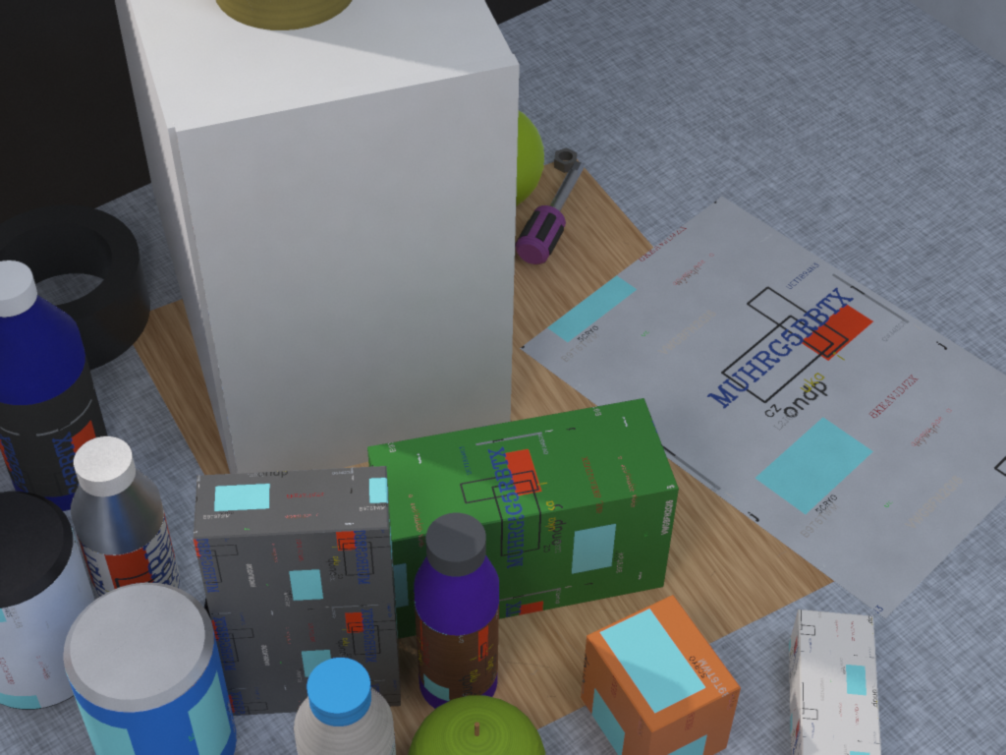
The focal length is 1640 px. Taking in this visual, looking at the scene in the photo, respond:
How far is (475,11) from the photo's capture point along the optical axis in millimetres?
855

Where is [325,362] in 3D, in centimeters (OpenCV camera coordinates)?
(-10.2, -0.9, 94.5)

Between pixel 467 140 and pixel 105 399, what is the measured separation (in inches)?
13.44

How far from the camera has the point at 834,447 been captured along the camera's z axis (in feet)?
3.402

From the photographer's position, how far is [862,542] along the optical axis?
99.0 centimetres

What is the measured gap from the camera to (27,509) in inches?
33.98

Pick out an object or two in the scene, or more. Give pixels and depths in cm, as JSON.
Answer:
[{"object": "box", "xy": [539, 504], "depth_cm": 88.4}, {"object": "bottle", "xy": [120, 519], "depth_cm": 86.9}]

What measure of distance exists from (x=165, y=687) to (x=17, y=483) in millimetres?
248

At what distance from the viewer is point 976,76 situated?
4.205 ft

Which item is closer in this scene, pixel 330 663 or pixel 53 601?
pixel 330 663

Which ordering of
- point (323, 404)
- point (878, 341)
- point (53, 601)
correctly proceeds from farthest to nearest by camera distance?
point (878, 341) > point (323, 404) > point (53, 601)

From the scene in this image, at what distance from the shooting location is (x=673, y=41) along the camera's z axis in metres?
1.305

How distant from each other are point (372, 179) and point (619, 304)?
30.7 centimetres

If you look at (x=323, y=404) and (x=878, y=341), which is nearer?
(x=323, y=404)

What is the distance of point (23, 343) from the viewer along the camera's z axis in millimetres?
901

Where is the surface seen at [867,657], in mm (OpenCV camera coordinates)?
(199, 153, 895)

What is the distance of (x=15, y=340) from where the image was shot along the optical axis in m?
0.899

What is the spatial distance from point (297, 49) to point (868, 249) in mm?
491
